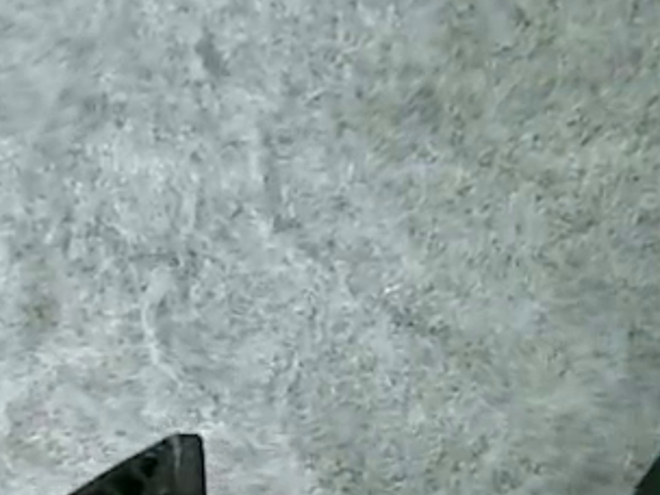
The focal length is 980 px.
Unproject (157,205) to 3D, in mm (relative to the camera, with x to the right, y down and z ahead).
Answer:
(-31, -8, 178)

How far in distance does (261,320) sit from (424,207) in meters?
0.037

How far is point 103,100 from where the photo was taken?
172mm

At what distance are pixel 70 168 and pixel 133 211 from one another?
0.014 meters

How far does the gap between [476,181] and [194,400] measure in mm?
68

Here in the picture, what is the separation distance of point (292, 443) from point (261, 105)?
6.7 cm

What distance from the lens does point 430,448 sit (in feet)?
0.648

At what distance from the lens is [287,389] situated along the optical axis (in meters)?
0.191

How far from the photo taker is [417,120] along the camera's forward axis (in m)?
0.179

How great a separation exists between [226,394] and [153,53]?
6.6 centimetres

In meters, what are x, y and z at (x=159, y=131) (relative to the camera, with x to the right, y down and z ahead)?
(-0.030, -0.021, 0.174)

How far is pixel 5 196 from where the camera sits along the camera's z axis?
17.5 cm

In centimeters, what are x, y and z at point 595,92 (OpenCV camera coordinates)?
(4.6, -2.7, 18.0)

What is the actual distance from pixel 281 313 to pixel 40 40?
6.5cm

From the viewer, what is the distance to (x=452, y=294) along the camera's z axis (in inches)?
7.42

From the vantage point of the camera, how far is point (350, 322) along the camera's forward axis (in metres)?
0.188

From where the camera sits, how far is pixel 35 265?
7.07 inches

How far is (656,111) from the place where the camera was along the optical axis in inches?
7.16
